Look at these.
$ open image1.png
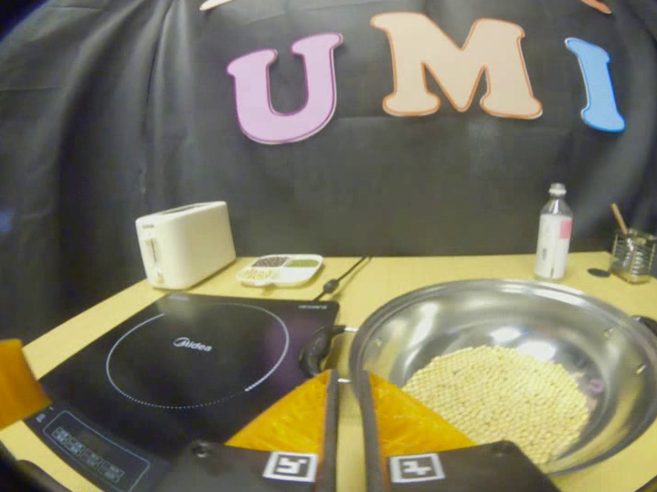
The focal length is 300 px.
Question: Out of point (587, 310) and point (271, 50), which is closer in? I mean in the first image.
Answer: point (587, 310)

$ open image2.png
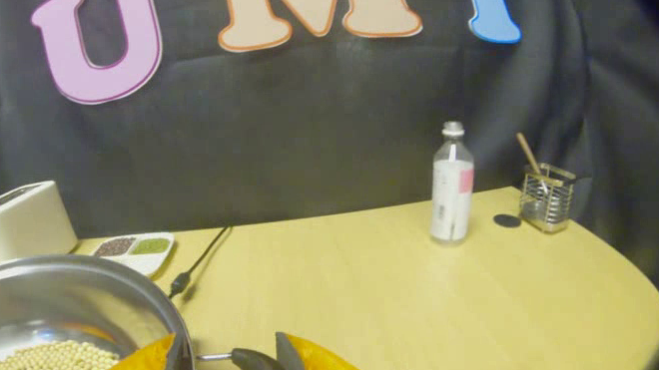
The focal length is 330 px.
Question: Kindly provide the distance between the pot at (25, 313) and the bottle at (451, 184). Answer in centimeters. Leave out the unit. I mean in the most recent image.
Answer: 53.7

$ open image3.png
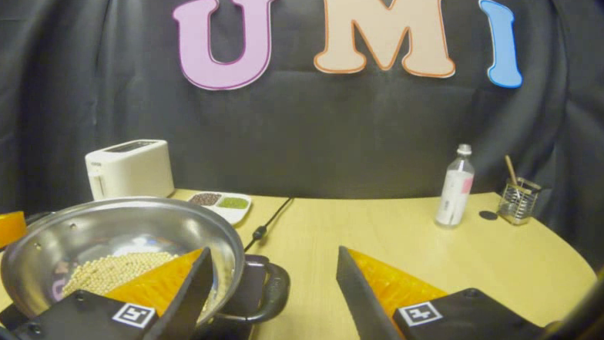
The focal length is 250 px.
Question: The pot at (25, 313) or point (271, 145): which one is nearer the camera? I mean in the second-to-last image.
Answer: pot at (25, 313)

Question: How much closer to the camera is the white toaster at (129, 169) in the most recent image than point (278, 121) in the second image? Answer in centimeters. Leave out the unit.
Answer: 11.3

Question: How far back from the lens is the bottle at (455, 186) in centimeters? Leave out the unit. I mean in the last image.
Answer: 44.4

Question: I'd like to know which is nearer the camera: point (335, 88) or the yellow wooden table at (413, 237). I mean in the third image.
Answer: yellow wooden table at (413, 237)

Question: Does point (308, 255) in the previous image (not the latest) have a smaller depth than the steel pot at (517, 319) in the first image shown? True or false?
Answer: false

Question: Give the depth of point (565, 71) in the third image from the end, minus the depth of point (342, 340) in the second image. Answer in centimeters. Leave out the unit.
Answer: 8.8

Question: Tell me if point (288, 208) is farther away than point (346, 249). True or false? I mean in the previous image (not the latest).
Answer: true

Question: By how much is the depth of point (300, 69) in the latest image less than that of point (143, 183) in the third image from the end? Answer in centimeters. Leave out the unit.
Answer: 15.1

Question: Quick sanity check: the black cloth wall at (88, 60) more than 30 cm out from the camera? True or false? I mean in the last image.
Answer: true

